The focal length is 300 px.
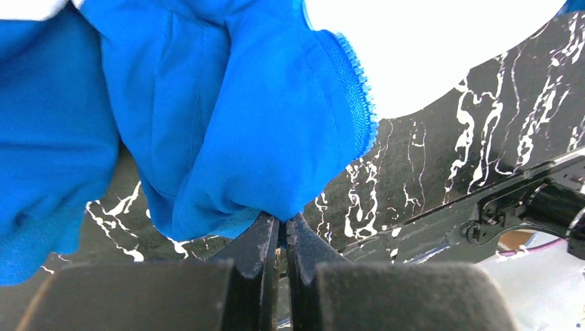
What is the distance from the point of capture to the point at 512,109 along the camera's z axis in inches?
13.03

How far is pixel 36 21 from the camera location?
4.87 inches

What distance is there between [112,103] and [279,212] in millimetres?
120

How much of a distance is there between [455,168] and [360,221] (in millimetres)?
128

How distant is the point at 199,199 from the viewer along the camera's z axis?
0.436 ft

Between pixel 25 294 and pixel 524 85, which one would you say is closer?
pixel 25 294

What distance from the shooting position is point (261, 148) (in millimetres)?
115

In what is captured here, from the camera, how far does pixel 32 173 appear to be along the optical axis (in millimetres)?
146

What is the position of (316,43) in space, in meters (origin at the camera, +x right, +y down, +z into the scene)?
(0.012, -0.050, 0.119)

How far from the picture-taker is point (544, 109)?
0.351 meters

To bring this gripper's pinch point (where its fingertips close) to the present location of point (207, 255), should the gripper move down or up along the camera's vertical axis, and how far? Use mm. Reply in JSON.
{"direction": "down", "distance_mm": 60}

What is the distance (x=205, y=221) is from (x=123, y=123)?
79 millimetres

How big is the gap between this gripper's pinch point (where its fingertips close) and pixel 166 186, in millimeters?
83

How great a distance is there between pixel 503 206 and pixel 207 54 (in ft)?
1.358

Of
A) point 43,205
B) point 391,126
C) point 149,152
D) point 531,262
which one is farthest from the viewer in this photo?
point 531,262

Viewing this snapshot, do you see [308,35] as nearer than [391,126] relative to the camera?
Yes

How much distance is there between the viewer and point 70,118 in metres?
0.157

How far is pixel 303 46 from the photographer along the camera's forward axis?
12.0 cm

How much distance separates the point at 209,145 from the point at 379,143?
201mm

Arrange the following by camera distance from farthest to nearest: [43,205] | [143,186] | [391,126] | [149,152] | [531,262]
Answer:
1. [531,262]
2. [391,126]
3. [143,186]
4. [149,152]
5. [43,205]

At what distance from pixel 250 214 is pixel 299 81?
0.201ft

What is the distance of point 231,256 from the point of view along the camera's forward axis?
7.8 centimetres

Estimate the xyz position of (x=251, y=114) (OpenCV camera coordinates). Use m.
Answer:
(-0.014, -0.021, 0.117)

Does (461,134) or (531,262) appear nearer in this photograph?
(461,134)

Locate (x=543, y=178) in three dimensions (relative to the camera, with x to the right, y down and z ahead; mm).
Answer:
(345, 13, 395)

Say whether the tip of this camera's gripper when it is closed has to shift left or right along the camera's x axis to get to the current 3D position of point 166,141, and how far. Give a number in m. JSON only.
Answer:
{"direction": "left", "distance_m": 0.068}

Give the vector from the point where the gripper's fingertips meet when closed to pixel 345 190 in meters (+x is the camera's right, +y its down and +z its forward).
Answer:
(0.060, 0.004, 0.142)
